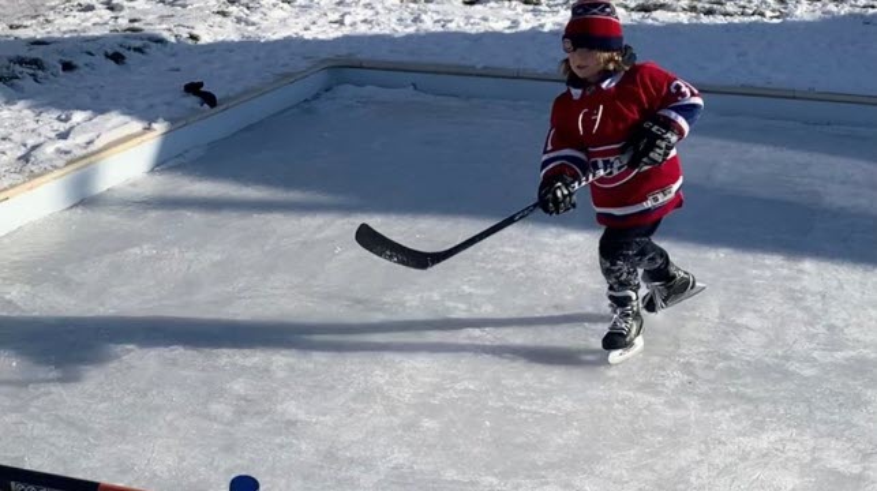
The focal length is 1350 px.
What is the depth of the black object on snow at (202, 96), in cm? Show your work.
Opposite edges: (185, 84), (217, 104)
Real size ≈ 15.9 cm
Size in the image = √((217 - 185)² + (104 - 84)²) = 38 px
Distance from the camera = focal length · real size / size in the image = 1350 · 15.9 / 38 = 564.9 cm
